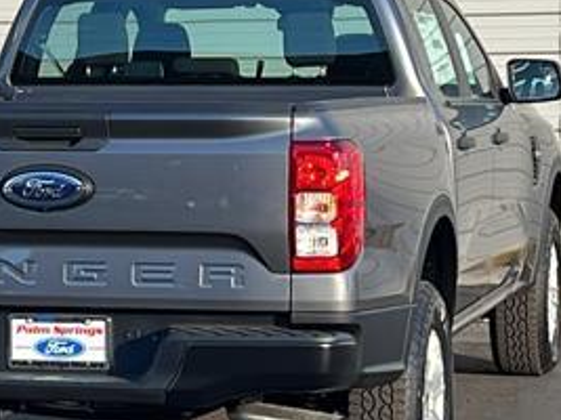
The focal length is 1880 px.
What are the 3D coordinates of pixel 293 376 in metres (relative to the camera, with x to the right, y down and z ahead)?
(0.04, 0.49, 5.56)

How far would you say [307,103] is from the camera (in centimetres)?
563

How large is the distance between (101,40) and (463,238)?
5.29 feet

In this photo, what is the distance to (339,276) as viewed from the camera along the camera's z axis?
219 inches

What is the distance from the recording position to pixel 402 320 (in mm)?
5908

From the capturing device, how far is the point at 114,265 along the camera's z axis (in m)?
5.68

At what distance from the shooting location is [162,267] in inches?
222

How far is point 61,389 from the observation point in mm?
5713

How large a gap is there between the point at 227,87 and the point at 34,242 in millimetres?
1520

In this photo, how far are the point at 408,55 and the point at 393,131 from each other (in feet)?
3.41

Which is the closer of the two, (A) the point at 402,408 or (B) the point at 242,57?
(A) the point at 402,408

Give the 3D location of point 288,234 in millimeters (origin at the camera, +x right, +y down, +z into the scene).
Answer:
(25, 71, 5527)

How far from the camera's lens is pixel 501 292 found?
823 centimetres

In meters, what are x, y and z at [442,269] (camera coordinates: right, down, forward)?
(0.58, 0.22, 6.80)

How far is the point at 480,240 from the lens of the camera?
749cm

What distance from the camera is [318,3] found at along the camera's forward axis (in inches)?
286

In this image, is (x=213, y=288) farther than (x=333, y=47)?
No

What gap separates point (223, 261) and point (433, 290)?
3.59 ft

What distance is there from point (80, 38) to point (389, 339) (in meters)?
2.22

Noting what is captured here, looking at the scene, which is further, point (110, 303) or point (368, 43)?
point (368, 43)

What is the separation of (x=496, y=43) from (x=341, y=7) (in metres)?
5.40
